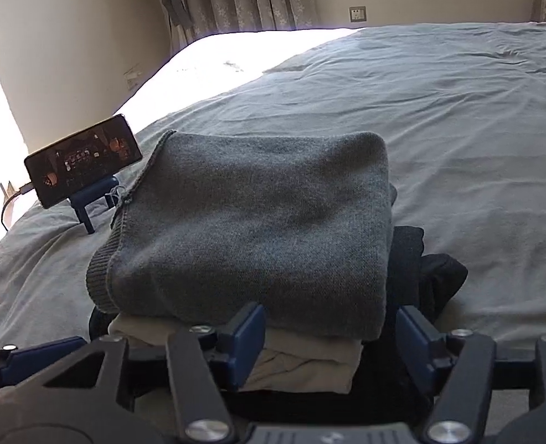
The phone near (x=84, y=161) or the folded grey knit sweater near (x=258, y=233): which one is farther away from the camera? phone
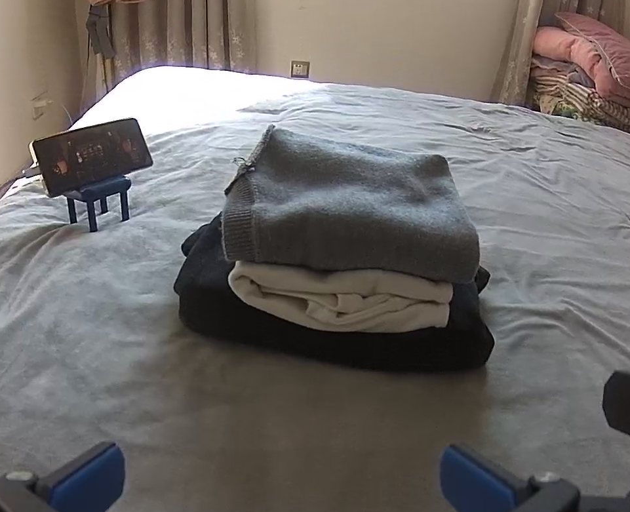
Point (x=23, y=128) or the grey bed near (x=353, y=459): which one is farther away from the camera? point (x=23, y=128)
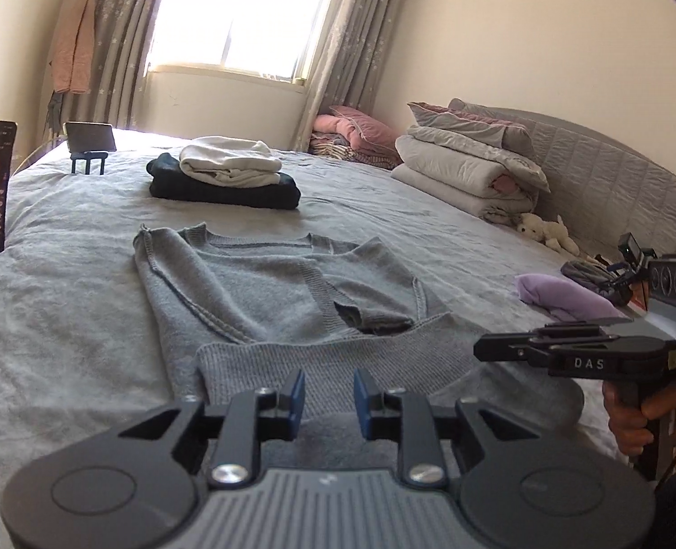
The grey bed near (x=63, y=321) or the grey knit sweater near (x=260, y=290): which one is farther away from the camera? grey knit sweater
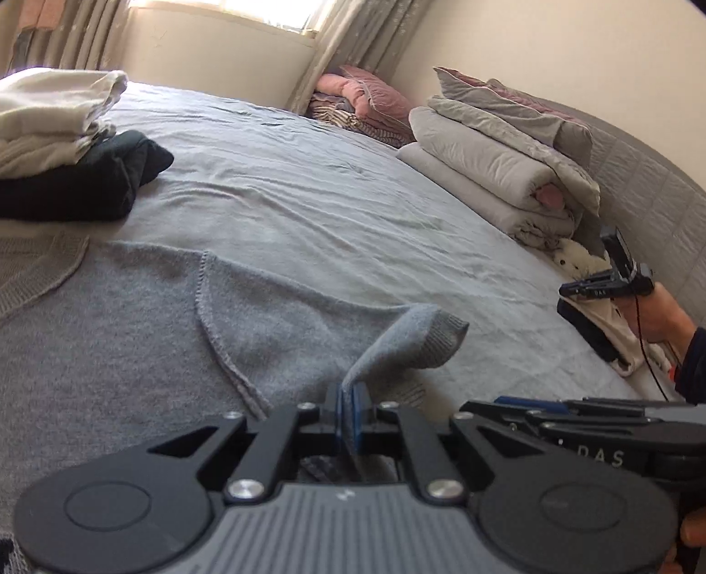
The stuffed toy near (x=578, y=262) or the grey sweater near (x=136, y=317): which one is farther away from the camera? stuffed toy
